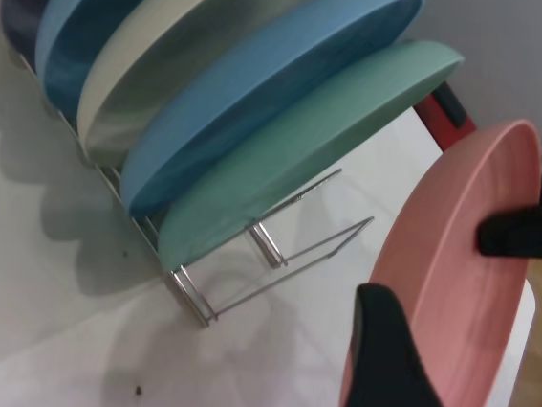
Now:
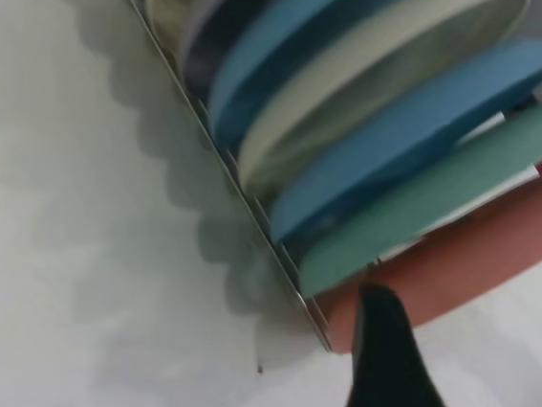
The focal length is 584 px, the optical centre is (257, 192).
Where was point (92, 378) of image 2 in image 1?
out of view
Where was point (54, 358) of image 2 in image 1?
out of view
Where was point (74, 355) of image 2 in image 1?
out of view
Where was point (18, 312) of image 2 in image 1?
out of view
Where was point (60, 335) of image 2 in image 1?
out of view
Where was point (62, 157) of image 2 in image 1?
out of view
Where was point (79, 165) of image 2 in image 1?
out of view
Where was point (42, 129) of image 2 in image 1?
out of view
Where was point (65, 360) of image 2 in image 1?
out of view
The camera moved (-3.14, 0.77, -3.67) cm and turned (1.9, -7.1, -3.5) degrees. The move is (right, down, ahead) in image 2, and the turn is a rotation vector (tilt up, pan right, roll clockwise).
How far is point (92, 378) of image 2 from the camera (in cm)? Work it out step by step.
Same point in image 1: out of view, so can't triangulate
Depth: about 30.0 cm
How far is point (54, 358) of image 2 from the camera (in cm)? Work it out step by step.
Same point in image 1: out of view, so can't triangulate
Depth: about 29.3 cm
